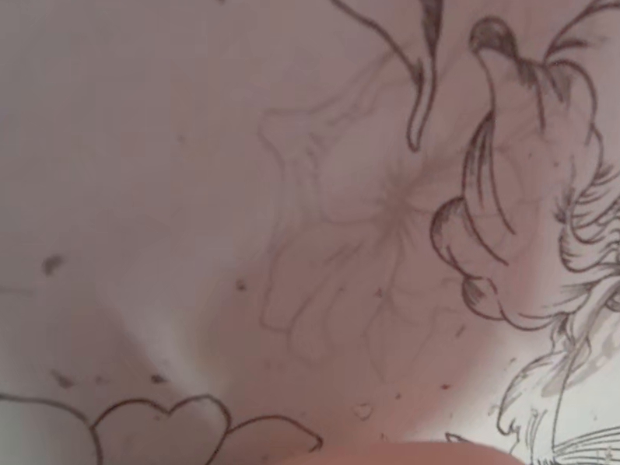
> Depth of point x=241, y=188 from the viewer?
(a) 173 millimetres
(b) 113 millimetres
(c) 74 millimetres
(c) 74 millimetres
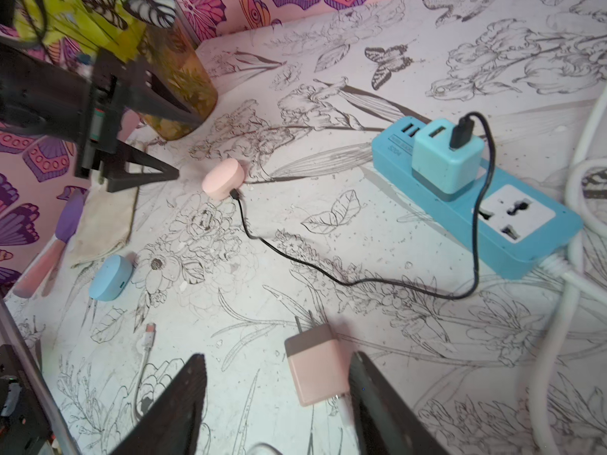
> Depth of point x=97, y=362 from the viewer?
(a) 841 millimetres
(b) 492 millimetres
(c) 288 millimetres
(c) 288 millimetres
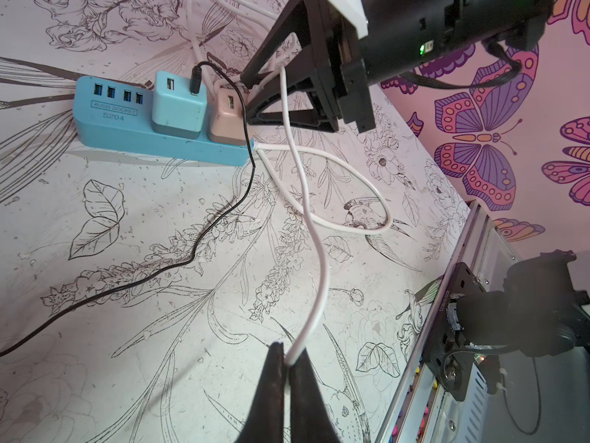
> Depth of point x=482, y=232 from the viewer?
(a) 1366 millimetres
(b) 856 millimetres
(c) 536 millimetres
(c) 536 millimetres
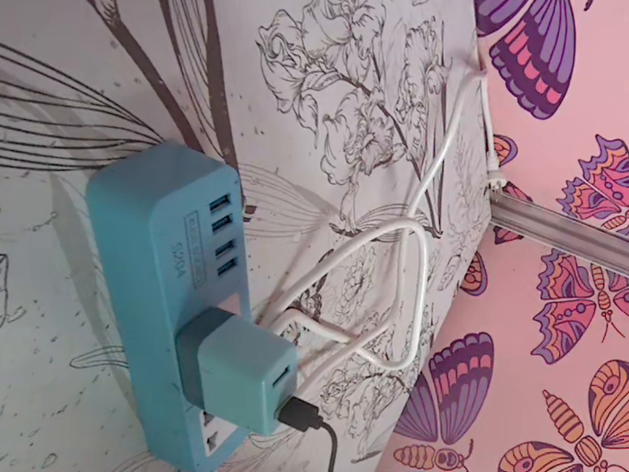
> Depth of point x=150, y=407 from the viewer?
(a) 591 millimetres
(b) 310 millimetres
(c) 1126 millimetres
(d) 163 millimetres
(b) 310 millimetres
